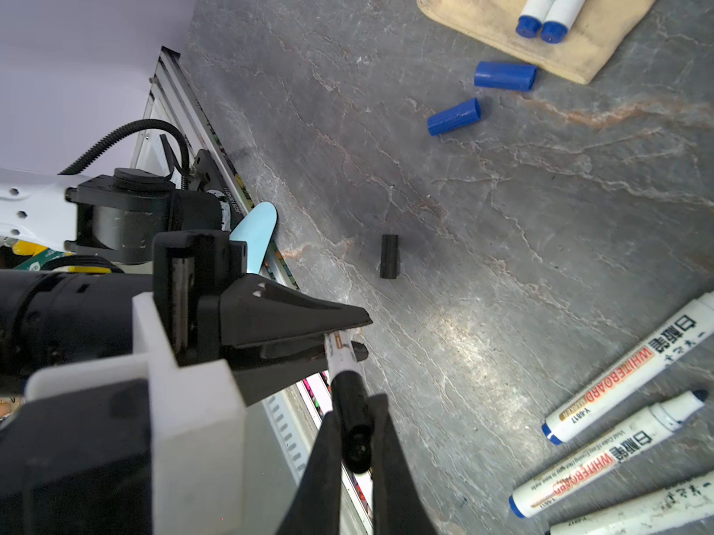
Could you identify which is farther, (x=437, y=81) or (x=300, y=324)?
(x=437, y=81)

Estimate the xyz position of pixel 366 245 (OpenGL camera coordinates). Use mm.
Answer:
(8, 19, -268)

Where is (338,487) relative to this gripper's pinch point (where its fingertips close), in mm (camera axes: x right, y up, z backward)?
(-2, 3, 29)

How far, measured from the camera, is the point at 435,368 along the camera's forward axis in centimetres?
23.7

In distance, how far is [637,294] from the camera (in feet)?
0.537

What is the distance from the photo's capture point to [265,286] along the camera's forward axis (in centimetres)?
17.5

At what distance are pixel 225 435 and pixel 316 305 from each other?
0.328ft

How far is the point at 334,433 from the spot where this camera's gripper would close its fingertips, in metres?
0.018

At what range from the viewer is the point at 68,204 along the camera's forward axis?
10.81 inches

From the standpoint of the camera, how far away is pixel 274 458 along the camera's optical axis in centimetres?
37.2

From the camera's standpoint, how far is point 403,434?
259mm

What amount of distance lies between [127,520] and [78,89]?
25.78 inches

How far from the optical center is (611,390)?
0.536 feet

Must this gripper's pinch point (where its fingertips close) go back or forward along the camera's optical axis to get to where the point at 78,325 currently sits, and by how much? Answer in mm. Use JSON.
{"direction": "forward", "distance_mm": 42}

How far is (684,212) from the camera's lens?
0.493 ft

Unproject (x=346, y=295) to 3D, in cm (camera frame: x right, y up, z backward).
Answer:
(-1.0, -2.4, -28.6)

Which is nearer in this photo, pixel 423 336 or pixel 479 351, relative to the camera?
pixel 479 351

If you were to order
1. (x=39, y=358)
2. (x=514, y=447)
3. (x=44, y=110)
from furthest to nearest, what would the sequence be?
(x=44, y=110), (x=514, y=447), (x=39, y=358)

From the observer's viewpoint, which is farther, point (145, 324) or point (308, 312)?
point (308, 312)

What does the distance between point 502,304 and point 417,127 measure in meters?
0.138

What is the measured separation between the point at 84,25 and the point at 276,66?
33.9 cm

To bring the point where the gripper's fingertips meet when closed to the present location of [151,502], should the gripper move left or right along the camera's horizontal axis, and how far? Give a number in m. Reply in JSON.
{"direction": "left", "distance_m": 0.042}

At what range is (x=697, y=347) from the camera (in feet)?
0.501

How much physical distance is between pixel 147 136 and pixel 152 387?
0.629 meters

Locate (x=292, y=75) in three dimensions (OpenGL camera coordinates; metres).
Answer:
(-0.067, 0.190, -0.309)

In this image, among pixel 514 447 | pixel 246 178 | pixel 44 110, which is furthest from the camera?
pixel 44 110

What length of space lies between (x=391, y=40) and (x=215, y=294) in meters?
0.230
